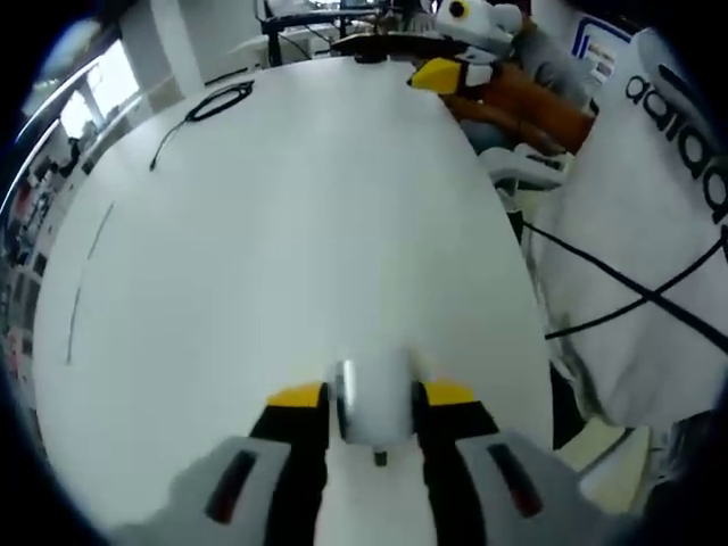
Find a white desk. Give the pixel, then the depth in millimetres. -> <284, 228>, 176 mm
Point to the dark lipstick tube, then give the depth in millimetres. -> no dark lipstick tube in this image
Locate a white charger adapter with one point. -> <373, 402>
